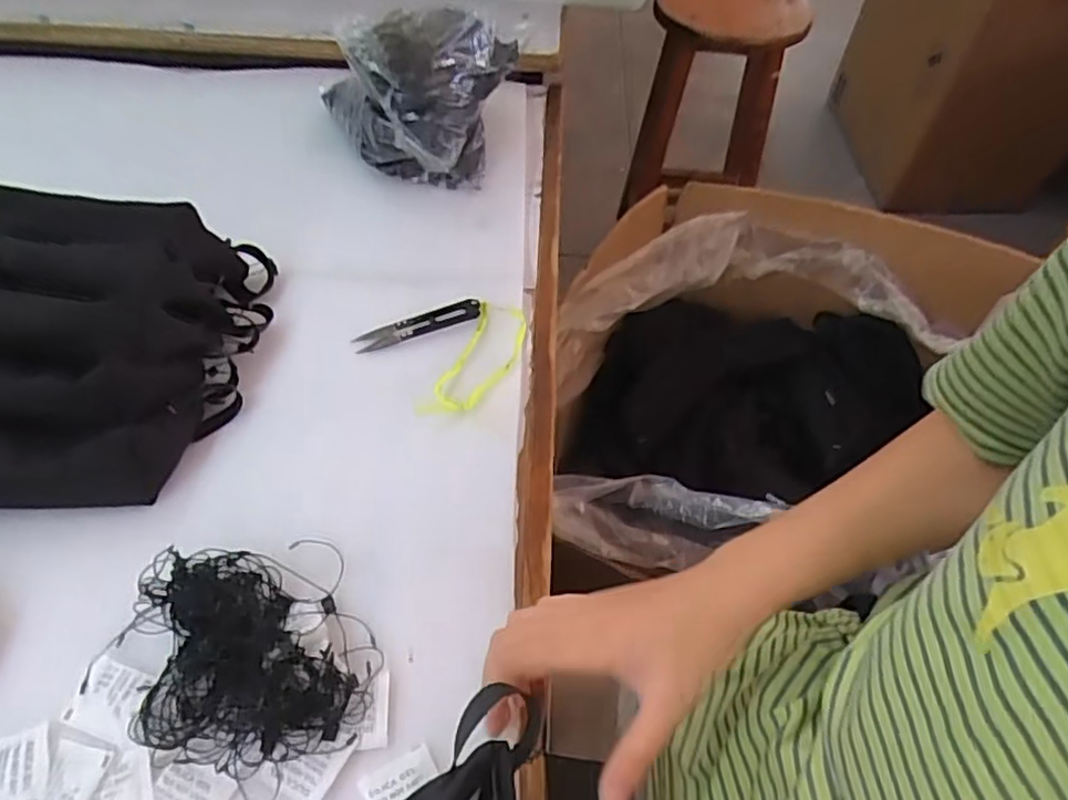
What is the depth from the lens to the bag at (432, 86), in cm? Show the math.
Edges: (443, 6), (391, 177)
Physical size across the view ≈ 16.0 cm
Size in the image = √((443 - 391)² + (177 - 6)²) = 179 px
Focal length ≈ 710 px
Depth = focal length × physical size / size in the image = 710 × 16.0 / 179 = 63.5 cm
